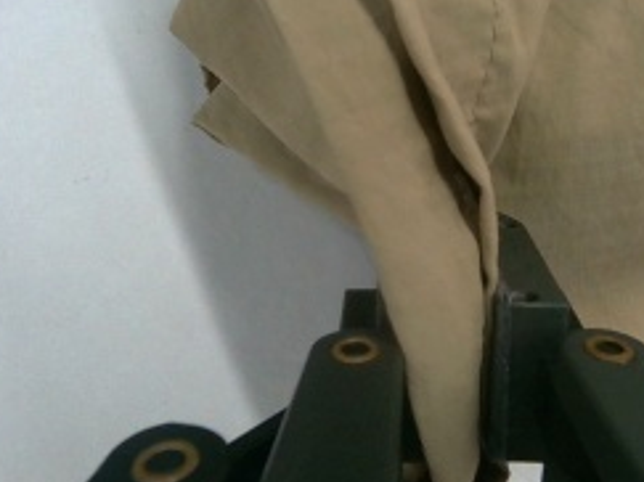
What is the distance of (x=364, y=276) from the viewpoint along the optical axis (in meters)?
0.14

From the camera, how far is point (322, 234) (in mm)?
144

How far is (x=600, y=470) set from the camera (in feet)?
0.18

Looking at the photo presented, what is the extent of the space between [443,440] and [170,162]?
0.10 meters

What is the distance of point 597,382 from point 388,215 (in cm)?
3.4

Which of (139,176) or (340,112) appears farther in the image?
(139,176)

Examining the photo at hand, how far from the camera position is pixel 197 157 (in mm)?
154

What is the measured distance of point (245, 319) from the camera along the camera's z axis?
137mm

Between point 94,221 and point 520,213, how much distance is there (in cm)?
10.2

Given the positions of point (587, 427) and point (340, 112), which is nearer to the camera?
point (587, 427)

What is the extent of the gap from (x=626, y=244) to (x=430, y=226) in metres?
0.05

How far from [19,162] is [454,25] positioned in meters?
0.12

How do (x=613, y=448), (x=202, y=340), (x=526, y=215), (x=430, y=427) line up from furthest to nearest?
(x=202, y=340)
(x=526, y=215)
(x=430, y=427)
(x=613, y=448)

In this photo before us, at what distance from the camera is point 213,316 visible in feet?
0.45

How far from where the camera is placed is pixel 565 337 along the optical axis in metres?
0.07

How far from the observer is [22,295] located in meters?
0.14

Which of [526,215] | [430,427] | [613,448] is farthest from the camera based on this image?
[526,215]

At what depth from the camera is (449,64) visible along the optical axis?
0.08m

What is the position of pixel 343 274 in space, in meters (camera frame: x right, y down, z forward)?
(0.006, 0.008, 0.140)

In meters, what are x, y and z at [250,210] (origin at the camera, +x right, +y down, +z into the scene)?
(-0.017, -0.008, 0.147)

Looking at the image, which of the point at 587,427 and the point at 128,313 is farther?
the point at 128,313

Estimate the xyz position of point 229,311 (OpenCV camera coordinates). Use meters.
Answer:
(-0.021, 0.016, 0.138)

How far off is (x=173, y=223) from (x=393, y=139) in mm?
82
